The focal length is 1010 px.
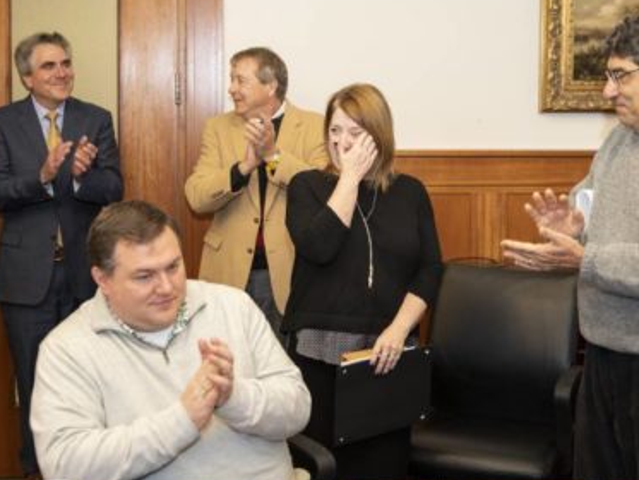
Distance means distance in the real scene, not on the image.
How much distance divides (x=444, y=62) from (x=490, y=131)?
14.2 inches

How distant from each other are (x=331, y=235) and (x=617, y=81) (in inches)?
34.2

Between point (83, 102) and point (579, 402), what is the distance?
2.34 m

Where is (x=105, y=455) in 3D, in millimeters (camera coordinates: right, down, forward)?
(-395, 396, 1858)

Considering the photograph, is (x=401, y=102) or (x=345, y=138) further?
(x=401, y=102)

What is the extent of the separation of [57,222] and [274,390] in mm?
1942

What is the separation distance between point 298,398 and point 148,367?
0.33 metres

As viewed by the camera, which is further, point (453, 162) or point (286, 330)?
point (453, 162)

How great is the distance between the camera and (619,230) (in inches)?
97.8

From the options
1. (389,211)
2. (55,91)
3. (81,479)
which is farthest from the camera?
(55,91)

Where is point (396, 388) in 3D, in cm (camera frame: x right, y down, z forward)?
(22, 41, 283)

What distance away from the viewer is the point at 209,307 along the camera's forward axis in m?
2.23

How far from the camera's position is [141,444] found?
1878 mm

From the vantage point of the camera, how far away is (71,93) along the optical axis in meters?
4.12

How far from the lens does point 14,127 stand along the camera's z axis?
3865 mm

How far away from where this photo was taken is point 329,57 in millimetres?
4280

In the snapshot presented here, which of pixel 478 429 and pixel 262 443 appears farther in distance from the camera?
pixel 478 429

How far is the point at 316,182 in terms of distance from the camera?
9.83 feet

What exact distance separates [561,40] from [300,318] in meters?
2.13

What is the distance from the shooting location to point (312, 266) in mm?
2912

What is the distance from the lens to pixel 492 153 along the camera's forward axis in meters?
4.37

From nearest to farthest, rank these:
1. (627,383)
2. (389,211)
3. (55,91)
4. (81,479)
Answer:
(81,479), (627,383), (389,211), (55,91)

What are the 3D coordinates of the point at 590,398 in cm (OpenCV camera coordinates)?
(71, 41, 265)
